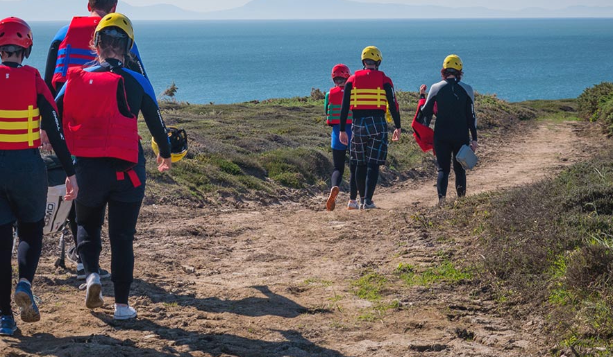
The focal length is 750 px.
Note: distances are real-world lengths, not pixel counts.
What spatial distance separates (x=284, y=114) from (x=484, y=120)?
21.9 feet

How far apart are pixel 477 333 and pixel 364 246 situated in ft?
11.1

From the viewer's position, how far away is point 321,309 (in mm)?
6861

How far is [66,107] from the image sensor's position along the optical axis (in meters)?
5.96

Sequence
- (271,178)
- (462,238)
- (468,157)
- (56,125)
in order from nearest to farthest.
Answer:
(56,125) → (462,238) → (468,157) → (271,178)

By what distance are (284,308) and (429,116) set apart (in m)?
5.19

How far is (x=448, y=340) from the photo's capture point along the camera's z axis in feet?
19.4

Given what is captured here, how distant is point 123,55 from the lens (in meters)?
6.08

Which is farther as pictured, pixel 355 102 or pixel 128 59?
pixel 355 102

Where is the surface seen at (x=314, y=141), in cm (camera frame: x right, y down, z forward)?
(19, -95, 1897)

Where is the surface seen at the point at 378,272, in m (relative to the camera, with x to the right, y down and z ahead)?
(0.78, 1.01, 8.14)

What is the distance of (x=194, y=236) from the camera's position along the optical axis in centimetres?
1018

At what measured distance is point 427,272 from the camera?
7939 mm

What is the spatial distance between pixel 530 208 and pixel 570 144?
13755 millimetres

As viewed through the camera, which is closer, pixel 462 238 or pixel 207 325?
pixel 207 325

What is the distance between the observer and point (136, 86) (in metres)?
6.06

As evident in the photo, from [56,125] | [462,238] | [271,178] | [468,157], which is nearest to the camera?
[56,125]

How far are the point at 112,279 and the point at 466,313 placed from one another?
3067mm

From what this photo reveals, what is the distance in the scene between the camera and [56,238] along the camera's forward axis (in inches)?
356

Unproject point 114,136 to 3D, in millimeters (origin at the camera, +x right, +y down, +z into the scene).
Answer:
(-1504, -326, 5886)

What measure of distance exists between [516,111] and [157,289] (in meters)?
24.0

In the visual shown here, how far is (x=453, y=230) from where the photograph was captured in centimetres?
941
